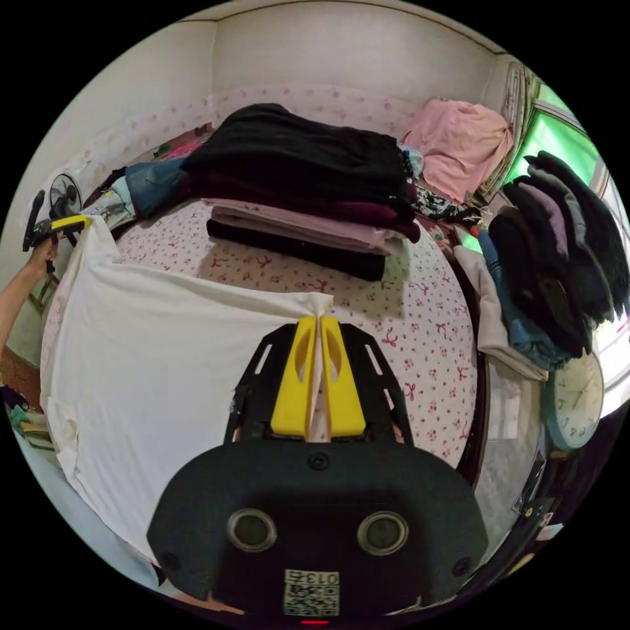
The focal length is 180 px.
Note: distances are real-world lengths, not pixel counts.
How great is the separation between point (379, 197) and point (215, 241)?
0.302 m

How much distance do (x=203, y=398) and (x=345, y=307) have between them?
0.234 meters

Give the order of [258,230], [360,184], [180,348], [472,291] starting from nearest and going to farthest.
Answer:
[360,184] < [180,348] < [258,230] < [472,291]

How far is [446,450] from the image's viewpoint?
190mm

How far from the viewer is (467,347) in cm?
26.9

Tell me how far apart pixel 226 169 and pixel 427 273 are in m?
0.390

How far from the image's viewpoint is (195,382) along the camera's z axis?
0.657 ft

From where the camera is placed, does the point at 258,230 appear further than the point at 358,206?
Yes

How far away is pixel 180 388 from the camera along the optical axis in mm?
193

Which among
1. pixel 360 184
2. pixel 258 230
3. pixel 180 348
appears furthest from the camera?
pixel 258 230

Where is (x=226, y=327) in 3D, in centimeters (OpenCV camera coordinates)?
(-12.7, 1.0, 23.9)

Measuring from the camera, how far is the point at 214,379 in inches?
8.13

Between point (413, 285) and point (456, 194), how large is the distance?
1.172 meters

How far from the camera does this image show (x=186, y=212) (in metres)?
0.351

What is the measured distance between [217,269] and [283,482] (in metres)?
0.320

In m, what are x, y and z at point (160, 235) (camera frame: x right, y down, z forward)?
(-0.368, -0.198, 0.310)

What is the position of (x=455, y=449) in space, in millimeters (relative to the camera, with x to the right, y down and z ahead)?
(211, 196, 190)

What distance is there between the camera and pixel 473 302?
0.310 m

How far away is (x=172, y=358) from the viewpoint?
0.208 metres

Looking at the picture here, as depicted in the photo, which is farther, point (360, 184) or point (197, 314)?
point (197, 314)

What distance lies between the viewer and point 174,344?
0.217 m

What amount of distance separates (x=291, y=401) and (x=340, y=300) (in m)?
0.225

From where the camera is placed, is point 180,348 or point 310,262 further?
point 310,262
